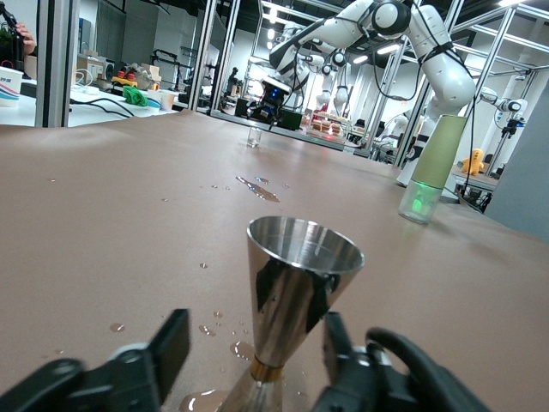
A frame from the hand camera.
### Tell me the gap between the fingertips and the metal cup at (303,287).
0.048 meters.

